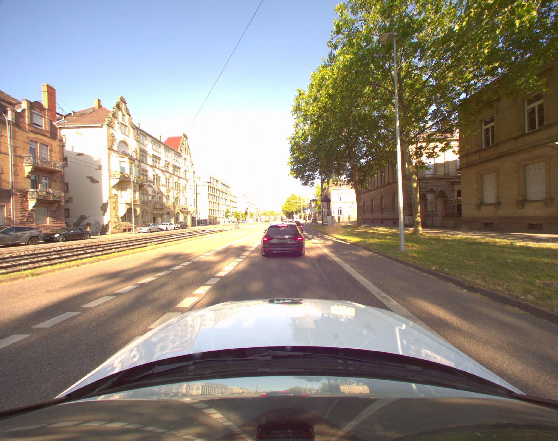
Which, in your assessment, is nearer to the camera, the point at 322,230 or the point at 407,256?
the point at 407,256

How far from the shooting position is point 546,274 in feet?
14.6

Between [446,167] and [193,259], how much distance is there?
2796 cm

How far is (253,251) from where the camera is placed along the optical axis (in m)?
10.5

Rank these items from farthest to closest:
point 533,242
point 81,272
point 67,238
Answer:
1. point 67,238
2. point 533,242
3. point 81,272

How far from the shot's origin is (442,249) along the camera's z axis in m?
7.65

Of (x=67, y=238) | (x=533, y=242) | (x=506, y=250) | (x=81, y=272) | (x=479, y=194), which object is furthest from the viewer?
(x=67, y=238)

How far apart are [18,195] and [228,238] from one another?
72.1 feet

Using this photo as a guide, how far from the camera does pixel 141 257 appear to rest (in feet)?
29.0

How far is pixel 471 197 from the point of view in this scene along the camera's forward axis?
1554 cm

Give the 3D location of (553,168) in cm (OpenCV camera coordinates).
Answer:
(1394, -259, 1074)

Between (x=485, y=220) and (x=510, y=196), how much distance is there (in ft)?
7.31

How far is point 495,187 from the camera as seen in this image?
45.7ft

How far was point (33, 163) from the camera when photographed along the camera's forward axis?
24362 millimetres

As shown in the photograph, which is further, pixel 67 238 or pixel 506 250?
pixel 67 238

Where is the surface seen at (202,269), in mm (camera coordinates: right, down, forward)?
(-2584, 1576, 6714)

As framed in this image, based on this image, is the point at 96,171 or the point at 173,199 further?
the point at 173,199

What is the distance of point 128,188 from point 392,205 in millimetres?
39545

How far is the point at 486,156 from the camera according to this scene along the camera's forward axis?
47.0ft

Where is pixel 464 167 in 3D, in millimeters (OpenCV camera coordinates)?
(13850, -3879, 15950)

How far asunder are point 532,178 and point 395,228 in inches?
399

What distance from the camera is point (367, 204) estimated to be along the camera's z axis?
3564cm

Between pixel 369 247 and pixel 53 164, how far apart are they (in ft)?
111
